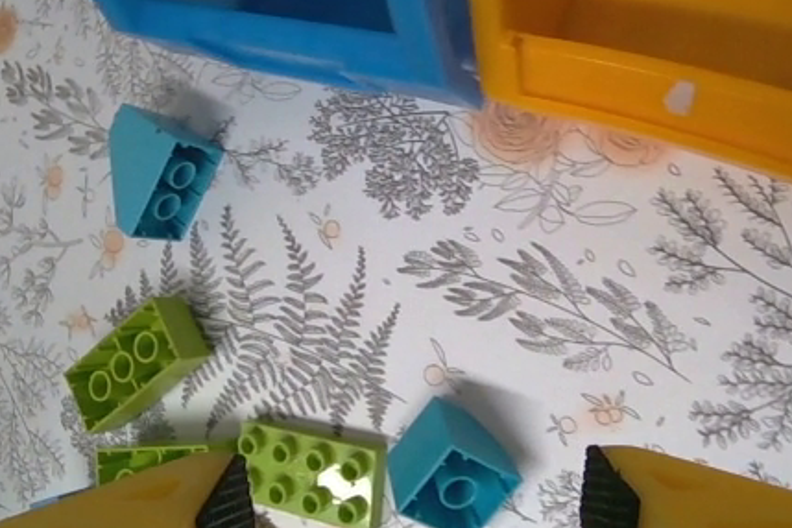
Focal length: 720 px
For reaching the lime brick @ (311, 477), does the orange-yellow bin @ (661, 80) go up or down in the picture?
down
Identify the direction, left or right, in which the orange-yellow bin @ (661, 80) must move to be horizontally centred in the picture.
left
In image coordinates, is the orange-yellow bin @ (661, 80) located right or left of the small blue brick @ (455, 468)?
right
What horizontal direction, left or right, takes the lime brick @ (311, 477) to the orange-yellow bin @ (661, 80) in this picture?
right
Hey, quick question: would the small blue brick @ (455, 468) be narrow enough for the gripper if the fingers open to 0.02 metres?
no
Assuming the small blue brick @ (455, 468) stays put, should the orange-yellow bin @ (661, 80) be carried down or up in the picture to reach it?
down
